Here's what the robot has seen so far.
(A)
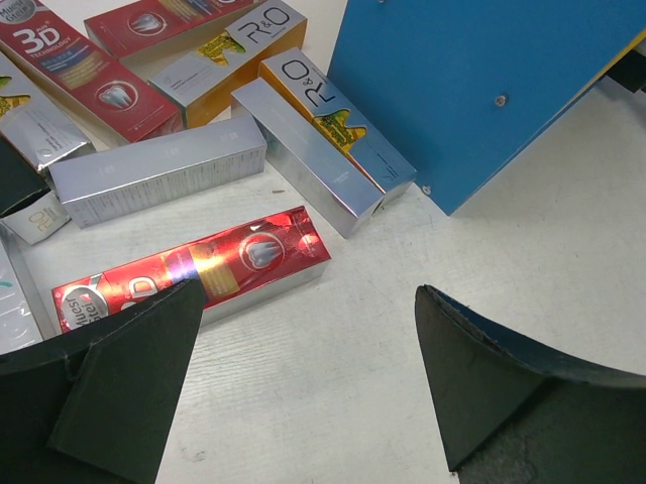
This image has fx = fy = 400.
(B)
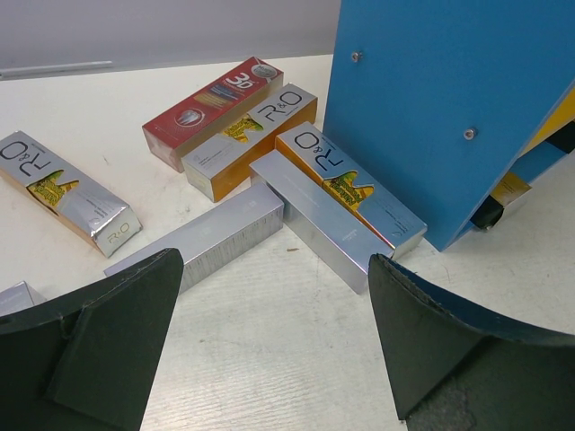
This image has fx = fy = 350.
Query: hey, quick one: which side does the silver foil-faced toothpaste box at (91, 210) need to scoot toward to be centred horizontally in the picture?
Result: Right
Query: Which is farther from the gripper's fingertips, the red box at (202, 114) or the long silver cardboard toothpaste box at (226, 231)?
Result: The red box
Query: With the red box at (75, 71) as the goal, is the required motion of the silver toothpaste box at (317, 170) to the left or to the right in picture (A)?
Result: Left
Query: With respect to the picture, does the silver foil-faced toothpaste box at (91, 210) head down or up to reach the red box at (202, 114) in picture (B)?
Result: Up
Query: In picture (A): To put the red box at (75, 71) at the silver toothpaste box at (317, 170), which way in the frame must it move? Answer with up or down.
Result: Down
